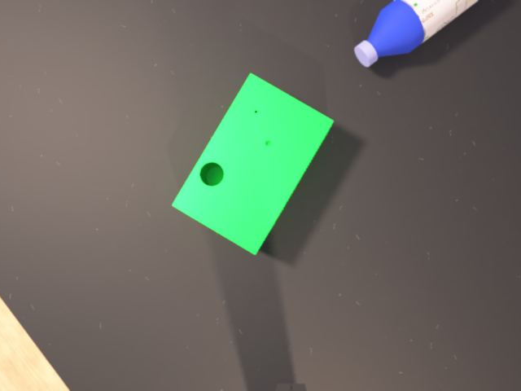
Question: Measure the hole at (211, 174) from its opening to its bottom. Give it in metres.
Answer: 0.05 m

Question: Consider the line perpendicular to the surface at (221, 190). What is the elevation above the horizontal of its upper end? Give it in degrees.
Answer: 90 deg

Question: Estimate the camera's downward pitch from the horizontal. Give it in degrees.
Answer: 86 deg

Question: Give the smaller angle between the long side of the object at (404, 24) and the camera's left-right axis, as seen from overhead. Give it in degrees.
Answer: 37 deg

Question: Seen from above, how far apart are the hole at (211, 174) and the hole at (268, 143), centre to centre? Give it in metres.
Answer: 0.08 m

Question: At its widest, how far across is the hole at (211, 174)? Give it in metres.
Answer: 0.03 m

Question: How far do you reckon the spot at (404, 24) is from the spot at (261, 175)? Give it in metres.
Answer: 0.25 m

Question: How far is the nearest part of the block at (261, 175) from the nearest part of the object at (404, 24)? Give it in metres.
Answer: 0.09 m

